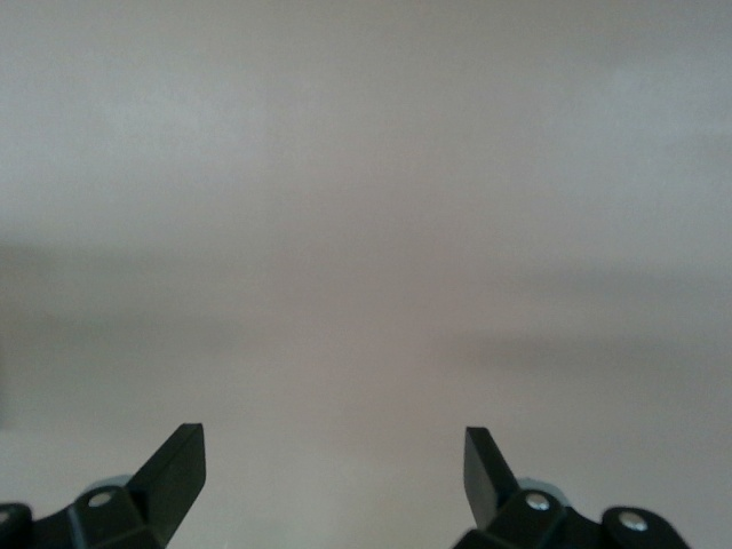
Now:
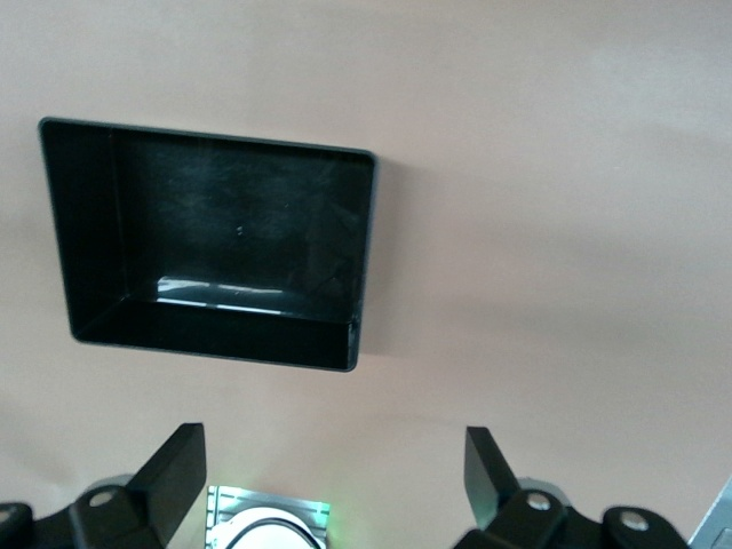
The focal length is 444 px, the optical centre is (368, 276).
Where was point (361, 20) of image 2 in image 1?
[372, 78]
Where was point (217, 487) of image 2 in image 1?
out of view
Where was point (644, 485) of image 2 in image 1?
out of view
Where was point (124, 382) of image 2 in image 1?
hidden
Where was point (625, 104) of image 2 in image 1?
[660, 117]
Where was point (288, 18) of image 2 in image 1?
[300, 88]
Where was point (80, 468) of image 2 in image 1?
out of view
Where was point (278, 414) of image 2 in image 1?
[332, 501]
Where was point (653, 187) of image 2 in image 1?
[711, 197]
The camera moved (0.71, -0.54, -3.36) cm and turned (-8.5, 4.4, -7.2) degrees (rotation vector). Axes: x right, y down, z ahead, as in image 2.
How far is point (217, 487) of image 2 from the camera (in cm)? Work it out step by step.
Same point in image 1: out of view, so can't triangulate
Depth by eye: about 68.2 cm
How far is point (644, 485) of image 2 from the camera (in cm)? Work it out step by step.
Same point in image 1: out of view, so can't triangulate
Depth by eye: about 64.8 cm
